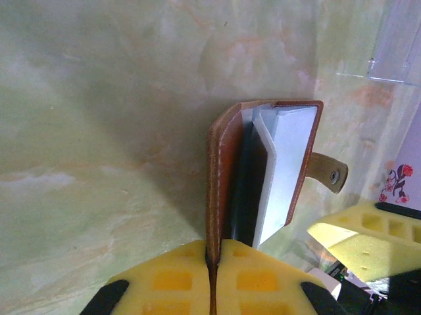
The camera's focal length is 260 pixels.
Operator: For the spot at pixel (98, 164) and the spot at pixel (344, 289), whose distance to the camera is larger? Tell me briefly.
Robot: The spot at pixel (344, 289), by depth.
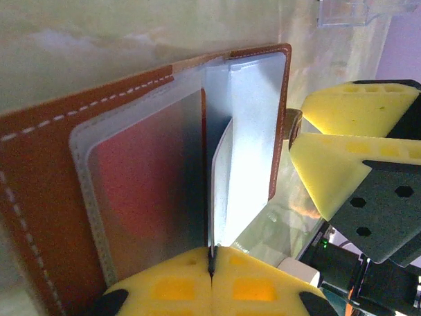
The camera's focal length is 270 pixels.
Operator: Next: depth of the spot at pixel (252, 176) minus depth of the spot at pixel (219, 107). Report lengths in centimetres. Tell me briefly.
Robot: 3.8 cm more distance.
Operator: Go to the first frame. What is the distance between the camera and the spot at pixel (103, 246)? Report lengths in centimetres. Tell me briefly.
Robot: I'd say 10.0 cm.
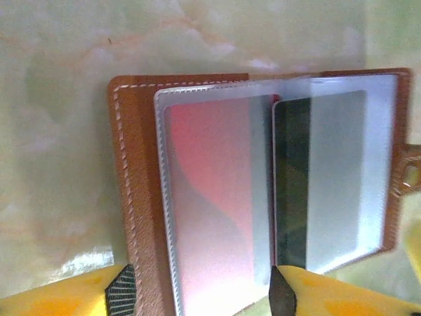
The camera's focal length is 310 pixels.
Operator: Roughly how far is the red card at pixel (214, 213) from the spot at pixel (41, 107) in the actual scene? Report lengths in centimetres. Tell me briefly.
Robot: ~6.9 cm
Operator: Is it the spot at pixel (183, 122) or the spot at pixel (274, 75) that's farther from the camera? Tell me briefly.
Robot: I think the spot at pixel (274, 75).
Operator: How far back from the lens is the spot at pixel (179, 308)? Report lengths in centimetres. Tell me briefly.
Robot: The camera is 11.5 cm from the spot at pixel (179, 308).
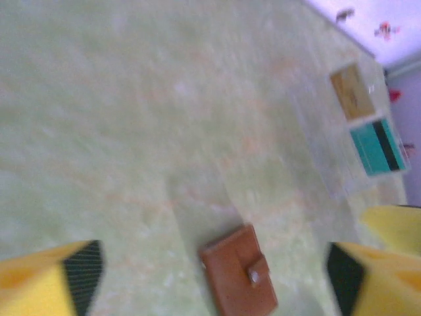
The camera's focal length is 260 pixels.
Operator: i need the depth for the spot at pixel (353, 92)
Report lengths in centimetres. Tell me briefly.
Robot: Close to 41.5 cm.
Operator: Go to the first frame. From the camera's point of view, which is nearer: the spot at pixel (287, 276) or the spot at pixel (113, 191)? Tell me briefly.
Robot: The spot at pixel (287, 276).
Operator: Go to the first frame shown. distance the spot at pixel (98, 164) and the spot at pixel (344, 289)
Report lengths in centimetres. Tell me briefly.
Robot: Just about 52.7 cm.
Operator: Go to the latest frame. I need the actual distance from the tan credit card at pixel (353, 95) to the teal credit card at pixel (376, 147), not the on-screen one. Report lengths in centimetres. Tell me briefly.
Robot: Roughly 9.1 cm.
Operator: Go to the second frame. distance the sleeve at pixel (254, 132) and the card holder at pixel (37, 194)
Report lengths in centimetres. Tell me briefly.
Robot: The distance is about 10.2 cm.
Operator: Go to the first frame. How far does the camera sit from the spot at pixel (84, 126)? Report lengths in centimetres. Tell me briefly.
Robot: The depth is 8.0 cm.
